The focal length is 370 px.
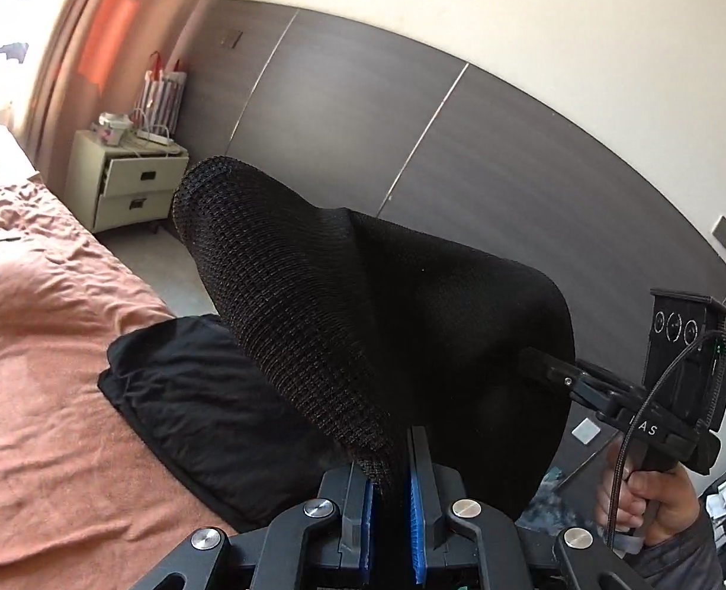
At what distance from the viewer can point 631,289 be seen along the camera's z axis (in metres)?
0.872

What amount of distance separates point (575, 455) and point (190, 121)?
204.6 centimetres

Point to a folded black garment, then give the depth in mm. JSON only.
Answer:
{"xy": [196, 399], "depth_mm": 361}

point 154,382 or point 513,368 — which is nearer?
point 513,368

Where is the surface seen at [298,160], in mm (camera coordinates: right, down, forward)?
(-229, -477, 1209)

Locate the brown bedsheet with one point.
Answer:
(12, 358)

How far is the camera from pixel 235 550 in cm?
6.3

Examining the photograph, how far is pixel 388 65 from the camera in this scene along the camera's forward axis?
1012 millimetres

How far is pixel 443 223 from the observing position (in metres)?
1.065

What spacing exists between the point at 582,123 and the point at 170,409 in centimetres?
115.5

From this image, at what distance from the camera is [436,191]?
105.1cm

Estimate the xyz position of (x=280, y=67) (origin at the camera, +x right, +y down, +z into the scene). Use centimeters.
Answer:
(-31.7, -86.6, 114.9)

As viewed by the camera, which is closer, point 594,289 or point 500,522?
point 500,522

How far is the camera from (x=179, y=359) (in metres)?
0.384

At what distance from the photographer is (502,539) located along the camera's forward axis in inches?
2.34

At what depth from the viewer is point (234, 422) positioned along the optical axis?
14.21 inches

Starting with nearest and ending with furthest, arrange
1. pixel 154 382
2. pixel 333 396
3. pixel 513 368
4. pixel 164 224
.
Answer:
pixel 333 396 → pixel 513 368 → pixel 154 382 → pixel 164 224

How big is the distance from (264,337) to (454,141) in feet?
3.445

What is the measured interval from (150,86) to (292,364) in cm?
166.7
